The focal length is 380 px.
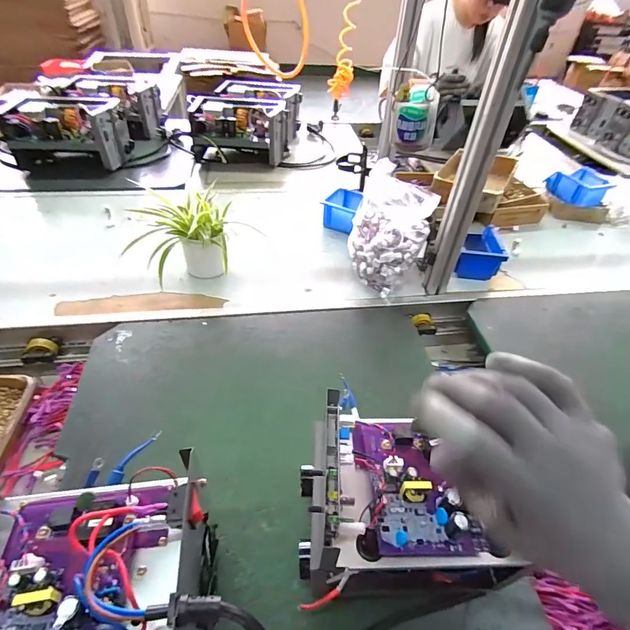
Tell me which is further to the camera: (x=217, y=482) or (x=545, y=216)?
(x=545, y=216)

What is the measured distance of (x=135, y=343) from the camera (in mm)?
682

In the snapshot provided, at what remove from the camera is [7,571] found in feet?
1.001

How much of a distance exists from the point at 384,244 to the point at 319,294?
0.548ft

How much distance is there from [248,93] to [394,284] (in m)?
1.040

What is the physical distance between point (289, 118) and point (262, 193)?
402 mm

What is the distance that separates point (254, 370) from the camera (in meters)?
0.678

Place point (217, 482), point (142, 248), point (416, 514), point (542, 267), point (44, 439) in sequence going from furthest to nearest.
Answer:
1. point (542, 267)
2. point (142, 248)
3. point (44, 439)
4. point (217, 482)
5. point (416, 514)

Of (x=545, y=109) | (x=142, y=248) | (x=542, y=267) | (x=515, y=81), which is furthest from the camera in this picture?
(x=545, y=109)

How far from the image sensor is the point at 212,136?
1.210m

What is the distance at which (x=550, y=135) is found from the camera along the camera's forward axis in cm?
174.8

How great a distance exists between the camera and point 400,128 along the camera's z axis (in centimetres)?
53.8

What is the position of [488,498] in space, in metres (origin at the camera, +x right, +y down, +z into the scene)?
(0.103, 0.109, 0.227)

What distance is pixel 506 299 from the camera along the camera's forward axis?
30.81 inches

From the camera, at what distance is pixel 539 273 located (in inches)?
40.73

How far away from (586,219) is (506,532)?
1.160 m

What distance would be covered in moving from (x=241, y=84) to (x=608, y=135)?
1479 millimetres

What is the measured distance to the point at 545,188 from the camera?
1.153m

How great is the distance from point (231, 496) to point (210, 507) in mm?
32

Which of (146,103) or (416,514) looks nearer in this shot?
(416,514)

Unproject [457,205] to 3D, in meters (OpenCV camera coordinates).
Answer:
(0.255, -0.196, 0.684)

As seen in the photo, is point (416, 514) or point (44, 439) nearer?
point (416, 514)

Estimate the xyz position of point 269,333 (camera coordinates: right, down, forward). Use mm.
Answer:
(-87, 36, 730)
